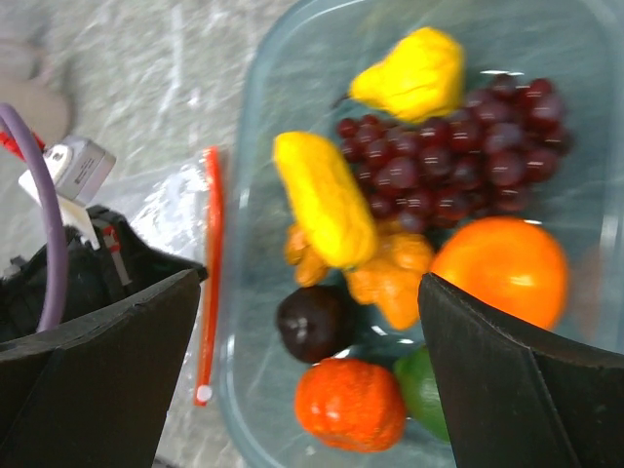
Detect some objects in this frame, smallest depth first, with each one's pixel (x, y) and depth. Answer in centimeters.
orange fruit: [514, 266], 22.5 cm
dark purple fruit: [547, 113], 22.7 cm
red grape bunch: [485, 158], 22.8 cm
dark purple fruit: [560, 139], 23.0 cm
dark purple fruit: [487, 113], 23.2 cm
dark purple fruit: [539, 88], 23.5 cm
dark purple fruit: [435, 132], 23.7 cm
dark purple fruit: [476, 97], 24.5 cm
dark purple fruit: [504, 86], 24.6 cm
green avocado: [414, 374], 25.1 cm
yellow squash: [421, 78], 25.1 cm
orange pumpkin: [354, 405], 25.6 cm
yellow squash: [327, 203], 26.4 cm
orange pumpkin: [390, 281], 27.8 cm
dark purple fruit: [315, 323], 28.9 cm
dark purple fruit: [369, 119], 30.3 cm
orange pumpkin: [310, 269], 30.6 cm
dark purple fruit: [347, 128], 31.5 cm
clear plastic bin: [311, 57], 36.2 cm
clear plastic bag: [167, 208], 44.9 cm

